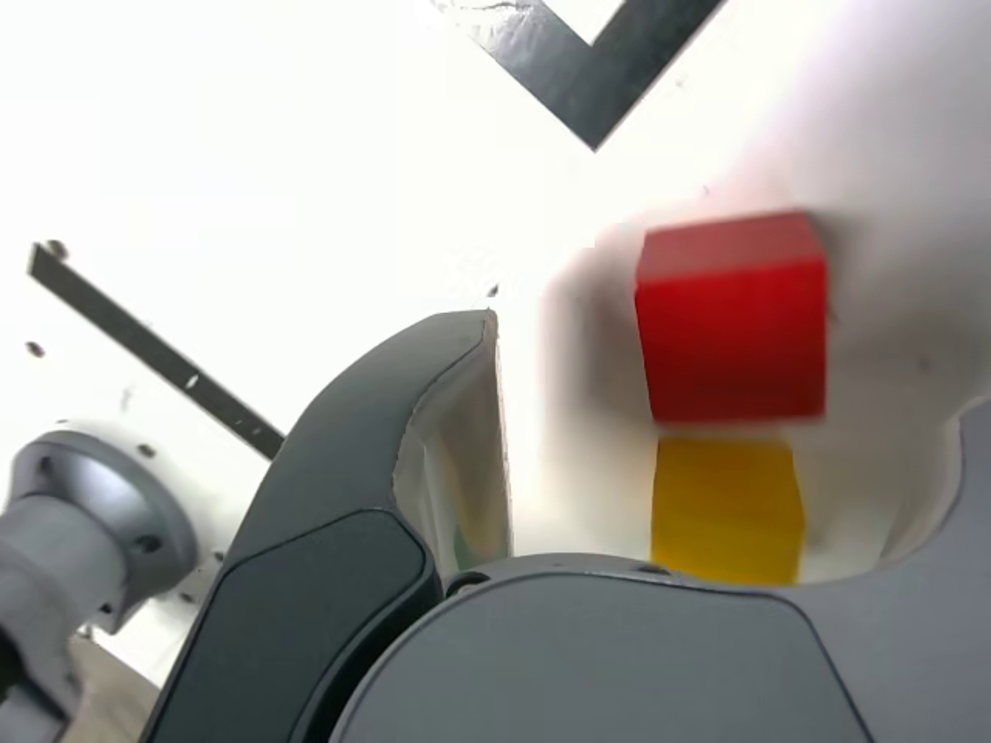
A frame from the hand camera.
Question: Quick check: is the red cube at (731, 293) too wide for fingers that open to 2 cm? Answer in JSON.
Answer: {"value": true}

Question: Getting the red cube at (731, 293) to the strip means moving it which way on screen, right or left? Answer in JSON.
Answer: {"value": "left"}

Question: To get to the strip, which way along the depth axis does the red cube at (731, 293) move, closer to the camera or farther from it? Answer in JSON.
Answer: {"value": "farther"}

